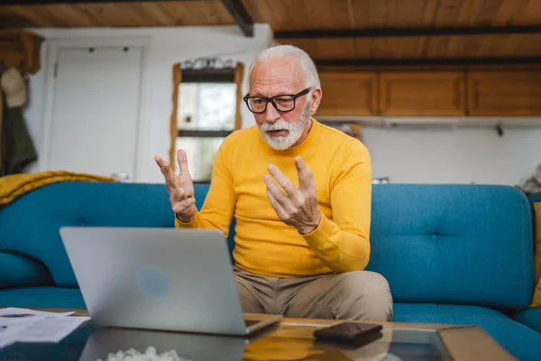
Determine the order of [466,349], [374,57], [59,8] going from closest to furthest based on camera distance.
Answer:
[466,349] < [59,8] < [374,57]

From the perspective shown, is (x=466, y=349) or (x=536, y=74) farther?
(x=536, y=74)

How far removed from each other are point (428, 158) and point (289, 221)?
15.3 feet

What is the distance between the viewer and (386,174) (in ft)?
17.9

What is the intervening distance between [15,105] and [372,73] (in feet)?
11.7

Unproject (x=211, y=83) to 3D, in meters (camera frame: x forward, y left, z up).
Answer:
(4.69, 0.56, 0.91)

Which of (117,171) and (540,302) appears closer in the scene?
(540,302)

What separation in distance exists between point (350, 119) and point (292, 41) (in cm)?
111

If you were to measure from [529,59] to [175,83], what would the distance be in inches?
140

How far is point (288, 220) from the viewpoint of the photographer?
3.55 ft

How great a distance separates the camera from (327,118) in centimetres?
535

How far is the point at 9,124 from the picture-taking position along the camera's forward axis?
4.57m

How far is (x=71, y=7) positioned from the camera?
4.35m

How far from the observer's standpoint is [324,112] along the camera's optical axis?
5324mm

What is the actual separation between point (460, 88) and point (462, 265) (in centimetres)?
395

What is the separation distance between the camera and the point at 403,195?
1712 mm

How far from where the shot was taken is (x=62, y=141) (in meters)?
4.74

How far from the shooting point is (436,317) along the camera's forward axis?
1413 millimetres

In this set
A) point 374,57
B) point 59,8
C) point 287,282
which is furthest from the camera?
point 374,57

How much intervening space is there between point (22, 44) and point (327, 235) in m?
4.66

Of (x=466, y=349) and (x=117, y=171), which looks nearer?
(x=466, y=349)

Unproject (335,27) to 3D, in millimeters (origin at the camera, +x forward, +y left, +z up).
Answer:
(4516, -594, 1389)

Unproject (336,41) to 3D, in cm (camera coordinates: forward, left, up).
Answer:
(481, -64, 134)
